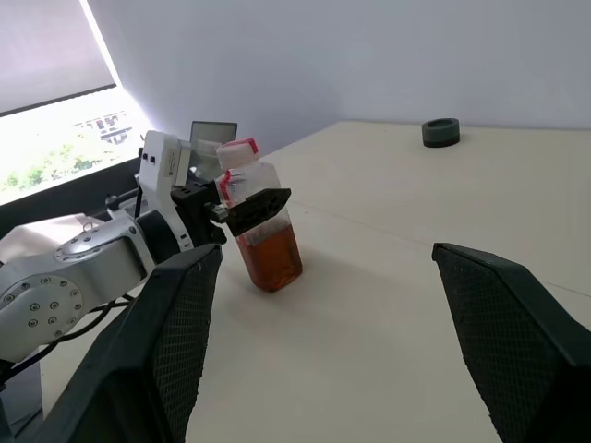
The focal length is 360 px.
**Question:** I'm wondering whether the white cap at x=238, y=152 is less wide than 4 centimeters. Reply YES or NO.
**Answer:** YES.

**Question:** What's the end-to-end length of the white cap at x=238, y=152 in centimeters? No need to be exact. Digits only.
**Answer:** 4

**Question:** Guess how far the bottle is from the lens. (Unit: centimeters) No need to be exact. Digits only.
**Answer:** 37

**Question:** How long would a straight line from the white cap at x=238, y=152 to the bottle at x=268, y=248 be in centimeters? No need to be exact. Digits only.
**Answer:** 10

